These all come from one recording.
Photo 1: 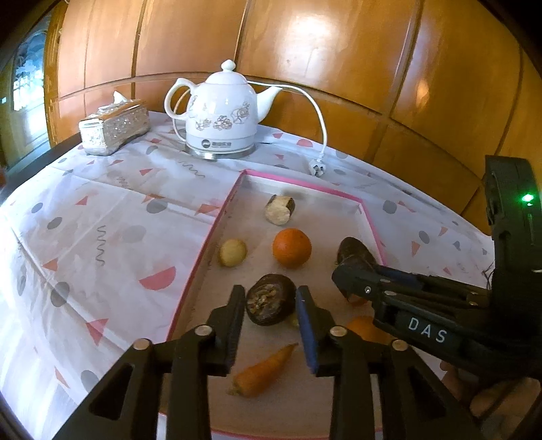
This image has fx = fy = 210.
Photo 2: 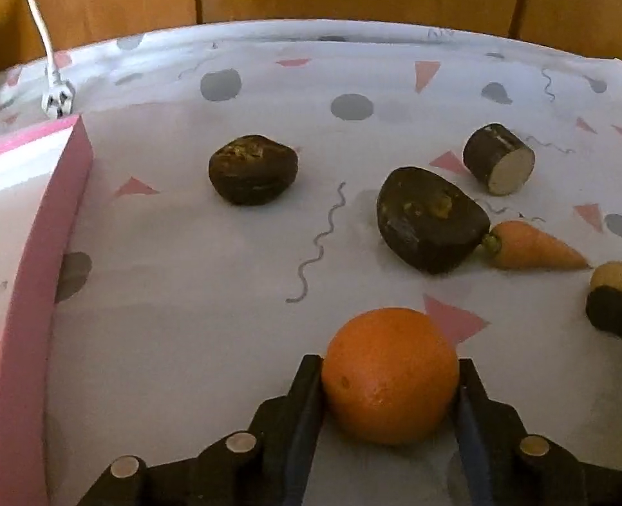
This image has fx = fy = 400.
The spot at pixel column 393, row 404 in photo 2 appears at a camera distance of ninety-one millimetres.
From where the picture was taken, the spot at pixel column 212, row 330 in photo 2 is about one hundred thirty-five millimetres away.
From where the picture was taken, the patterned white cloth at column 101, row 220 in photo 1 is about two hundred eleven millimetres away.
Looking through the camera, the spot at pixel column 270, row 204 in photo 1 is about two hundred thirty-nine millimetres away.
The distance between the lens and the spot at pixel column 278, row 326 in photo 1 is one hundred sixty-three millimetres.
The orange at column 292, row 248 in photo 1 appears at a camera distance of one hundred ninety-one millimetres.
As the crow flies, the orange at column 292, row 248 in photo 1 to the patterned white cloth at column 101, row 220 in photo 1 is two hundred forty-seven millimetres.
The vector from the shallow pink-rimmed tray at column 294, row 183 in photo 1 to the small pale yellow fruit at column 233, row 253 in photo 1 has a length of one hundred fifty-nine millimetres.
